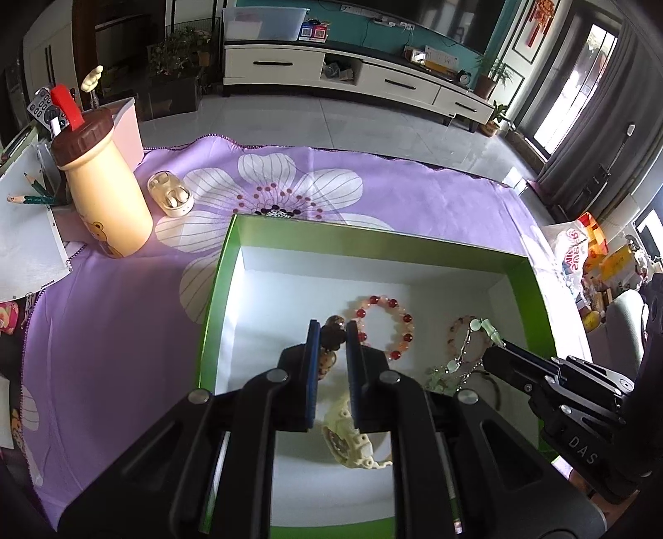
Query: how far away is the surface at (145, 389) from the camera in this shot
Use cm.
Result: The surface at (145, 389) sits about 14.3 centimetres away.
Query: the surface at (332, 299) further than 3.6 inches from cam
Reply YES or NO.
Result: YES
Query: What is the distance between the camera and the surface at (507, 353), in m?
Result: I'd estimate 0.121 metres.
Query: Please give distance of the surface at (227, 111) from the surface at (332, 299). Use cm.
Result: Straight line: 144.8 centimetres.
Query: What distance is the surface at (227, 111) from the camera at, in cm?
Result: Estimated at 118.8 centimetres.
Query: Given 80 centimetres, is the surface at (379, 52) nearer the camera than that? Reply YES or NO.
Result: NO
